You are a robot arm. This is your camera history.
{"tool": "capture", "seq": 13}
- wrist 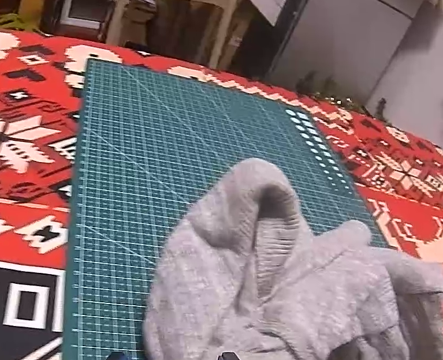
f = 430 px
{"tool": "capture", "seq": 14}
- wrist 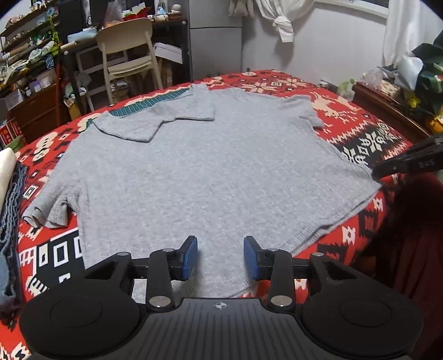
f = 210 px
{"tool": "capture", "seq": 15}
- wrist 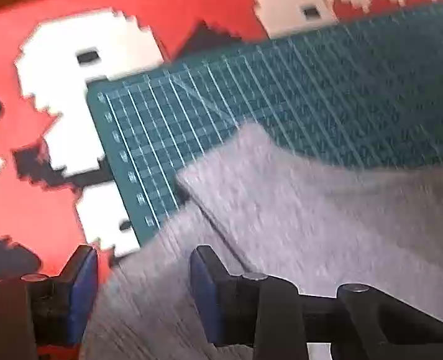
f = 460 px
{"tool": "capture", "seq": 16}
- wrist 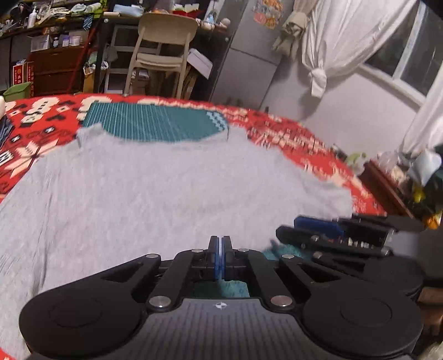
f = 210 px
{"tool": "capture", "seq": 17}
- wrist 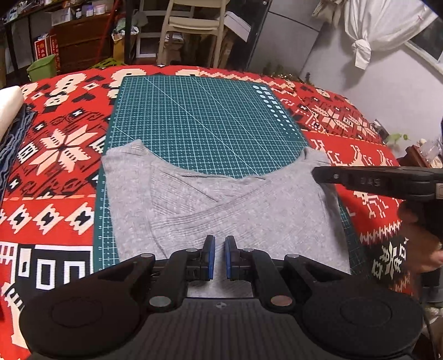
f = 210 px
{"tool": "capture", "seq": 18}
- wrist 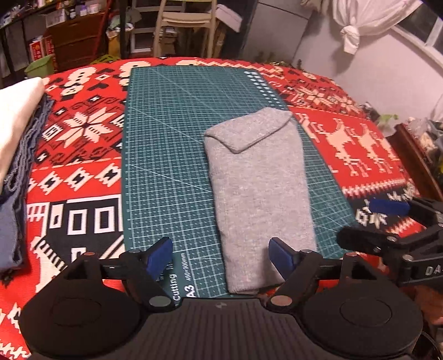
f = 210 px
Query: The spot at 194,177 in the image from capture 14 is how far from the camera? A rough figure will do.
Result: About 25 cm
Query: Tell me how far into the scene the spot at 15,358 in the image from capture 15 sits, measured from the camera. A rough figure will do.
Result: About 7 cm
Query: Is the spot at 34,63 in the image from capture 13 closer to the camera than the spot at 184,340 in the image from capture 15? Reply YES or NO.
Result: NO
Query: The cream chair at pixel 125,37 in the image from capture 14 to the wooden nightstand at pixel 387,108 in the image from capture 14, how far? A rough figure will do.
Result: About 137 cm
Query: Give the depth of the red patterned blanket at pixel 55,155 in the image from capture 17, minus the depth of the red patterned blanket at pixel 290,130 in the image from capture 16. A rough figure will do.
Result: -37 cm
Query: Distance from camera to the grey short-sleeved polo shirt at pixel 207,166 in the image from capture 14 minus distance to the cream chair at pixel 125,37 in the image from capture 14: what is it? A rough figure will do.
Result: About -58 cm
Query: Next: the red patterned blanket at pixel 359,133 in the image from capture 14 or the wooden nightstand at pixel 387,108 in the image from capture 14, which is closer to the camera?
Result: The red patterned blanket
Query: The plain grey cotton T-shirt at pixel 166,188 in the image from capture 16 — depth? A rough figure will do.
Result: About 22 cm
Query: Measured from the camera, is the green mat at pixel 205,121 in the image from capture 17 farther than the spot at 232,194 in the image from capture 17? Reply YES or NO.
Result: YES
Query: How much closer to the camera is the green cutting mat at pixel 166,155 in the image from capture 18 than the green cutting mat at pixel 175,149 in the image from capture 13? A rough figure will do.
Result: 14 cm
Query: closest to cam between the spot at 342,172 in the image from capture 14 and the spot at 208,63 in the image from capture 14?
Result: The spot at 342,172 in the image from capture 14
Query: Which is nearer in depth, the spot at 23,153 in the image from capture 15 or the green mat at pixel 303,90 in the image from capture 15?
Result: The spot at 23,153 in the image from capture 15
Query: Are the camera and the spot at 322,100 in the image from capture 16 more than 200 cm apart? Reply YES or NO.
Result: NO
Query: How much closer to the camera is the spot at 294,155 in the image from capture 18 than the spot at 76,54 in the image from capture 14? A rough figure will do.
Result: 86 cm
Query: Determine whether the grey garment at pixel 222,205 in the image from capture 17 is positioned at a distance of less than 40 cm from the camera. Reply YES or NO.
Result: YES
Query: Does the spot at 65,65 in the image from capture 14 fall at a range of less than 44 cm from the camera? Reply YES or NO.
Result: NO
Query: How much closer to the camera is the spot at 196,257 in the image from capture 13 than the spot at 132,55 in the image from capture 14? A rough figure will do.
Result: 121 cm
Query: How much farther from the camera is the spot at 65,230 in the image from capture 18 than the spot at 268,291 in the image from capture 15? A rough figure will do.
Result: 7 cm
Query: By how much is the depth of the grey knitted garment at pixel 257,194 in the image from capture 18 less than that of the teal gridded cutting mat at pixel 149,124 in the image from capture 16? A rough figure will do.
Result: 13 cm
